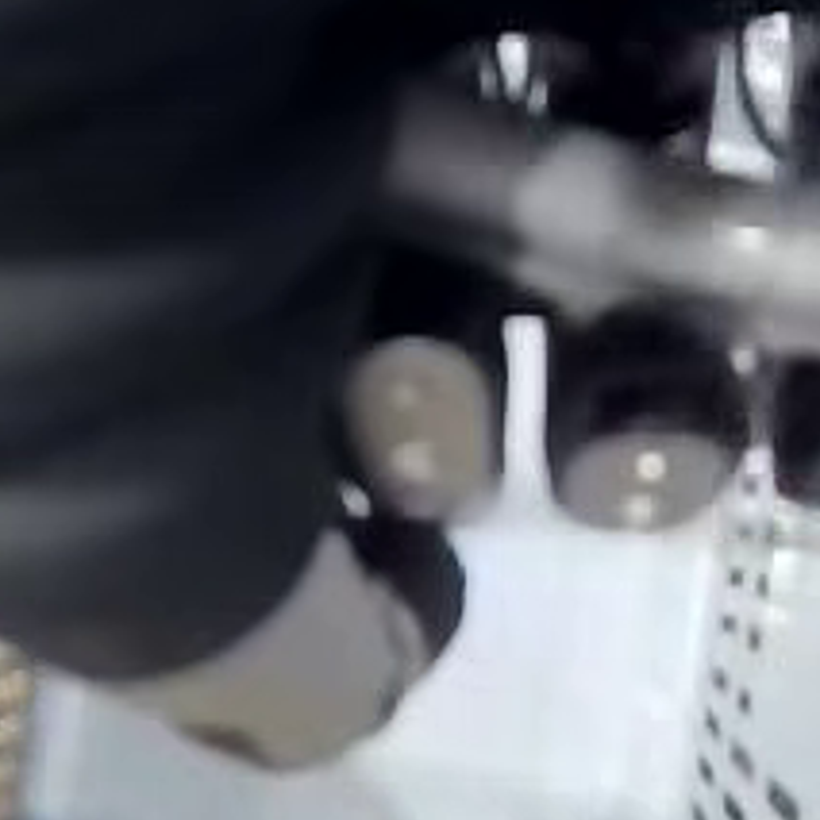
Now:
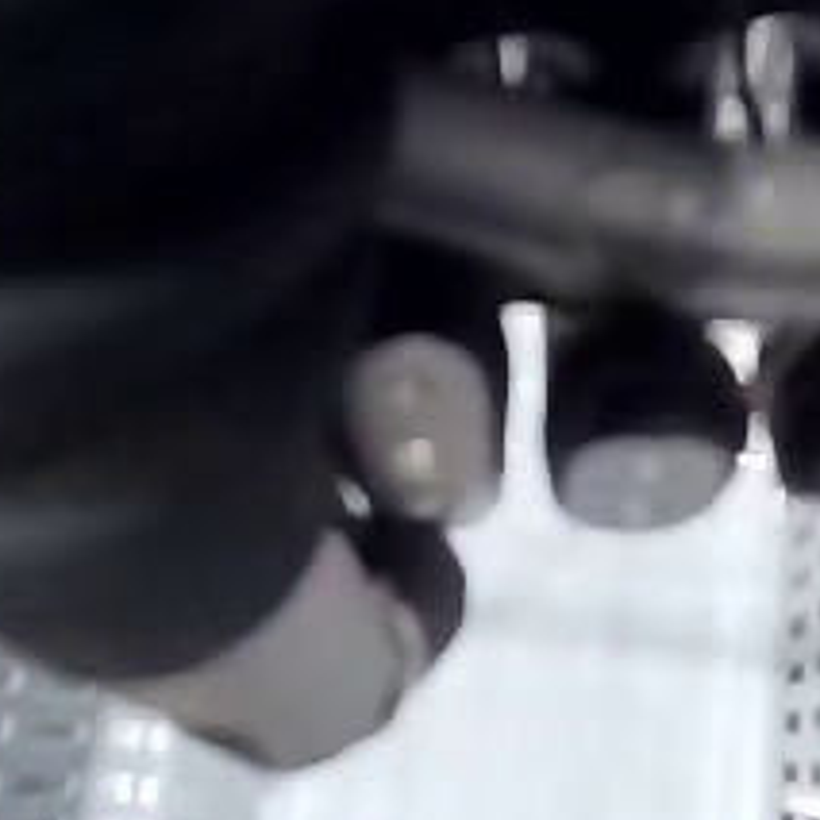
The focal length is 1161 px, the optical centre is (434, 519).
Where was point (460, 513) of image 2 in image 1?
on the gripper
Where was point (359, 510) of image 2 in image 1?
on the gripper
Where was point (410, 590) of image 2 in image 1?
on the gripper
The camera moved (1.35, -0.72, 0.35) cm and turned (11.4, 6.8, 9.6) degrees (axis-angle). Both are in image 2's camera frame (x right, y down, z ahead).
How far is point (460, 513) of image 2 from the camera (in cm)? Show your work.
Match in image 1: it moves with the camera, so can't triangulate
Depth by eye ≈ 9.9 cm
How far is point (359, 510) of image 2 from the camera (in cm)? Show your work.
Match in image 1: it moves with the camera, so can't triangulate
Depth by eye ≈ 10.0 cm
